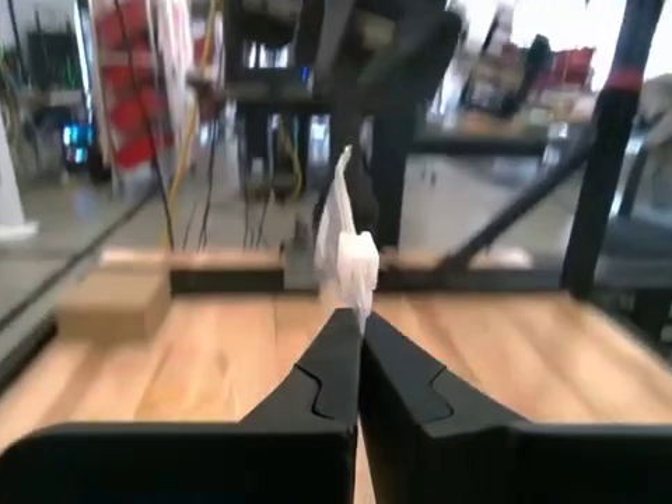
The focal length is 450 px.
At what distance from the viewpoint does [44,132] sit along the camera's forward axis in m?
3.706

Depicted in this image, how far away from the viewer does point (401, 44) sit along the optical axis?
0.237m

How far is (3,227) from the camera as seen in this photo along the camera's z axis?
3.046 meters

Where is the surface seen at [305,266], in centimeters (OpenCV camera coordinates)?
(-4.8, 2.3, 70.6)

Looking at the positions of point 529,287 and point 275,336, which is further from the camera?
point 529,287

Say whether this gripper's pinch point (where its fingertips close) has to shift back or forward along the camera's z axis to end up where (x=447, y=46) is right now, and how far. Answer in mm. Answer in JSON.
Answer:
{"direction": "forward", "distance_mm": 139}

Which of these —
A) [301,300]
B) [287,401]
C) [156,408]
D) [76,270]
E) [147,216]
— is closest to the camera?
[287,401]

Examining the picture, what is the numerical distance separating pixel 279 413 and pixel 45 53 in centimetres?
458.0

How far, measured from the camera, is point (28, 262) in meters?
2.597

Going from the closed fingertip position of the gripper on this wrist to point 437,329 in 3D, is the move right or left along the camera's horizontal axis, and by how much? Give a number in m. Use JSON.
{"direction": "right", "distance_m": 0.125}

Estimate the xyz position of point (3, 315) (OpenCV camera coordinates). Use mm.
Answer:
(-1552, 297, 2025)

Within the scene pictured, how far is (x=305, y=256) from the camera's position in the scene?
739 mm

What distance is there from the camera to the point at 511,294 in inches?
27.58

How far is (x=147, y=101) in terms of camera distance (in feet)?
12.046

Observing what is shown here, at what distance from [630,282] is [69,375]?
2.557 ft

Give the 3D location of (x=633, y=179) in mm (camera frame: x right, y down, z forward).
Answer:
(1376, -334, 2150)

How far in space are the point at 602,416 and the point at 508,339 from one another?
0.144 m

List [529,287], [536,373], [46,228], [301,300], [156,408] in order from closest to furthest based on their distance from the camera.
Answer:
[156,408] < [536,373] < [301,300] < [529,287] < [46,228]

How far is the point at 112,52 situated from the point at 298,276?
3734 mm

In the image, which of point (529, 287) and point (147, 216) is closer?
point (529, 287)

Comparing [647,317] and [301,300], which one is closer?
[301,300]

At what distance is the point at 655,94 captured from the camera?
192.5 centimetres

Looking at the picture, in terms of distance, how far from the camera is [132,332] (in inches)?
20.58

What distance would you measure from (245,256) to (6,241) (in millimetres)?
2946

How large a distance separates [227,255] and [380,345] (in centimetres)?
71.8

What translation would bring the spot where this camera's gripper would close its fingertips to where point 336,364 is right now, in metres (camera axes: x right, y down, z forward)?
(-0.005, -0.001, -0.034)

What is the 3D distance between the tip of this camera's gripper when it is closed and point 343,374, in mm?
38
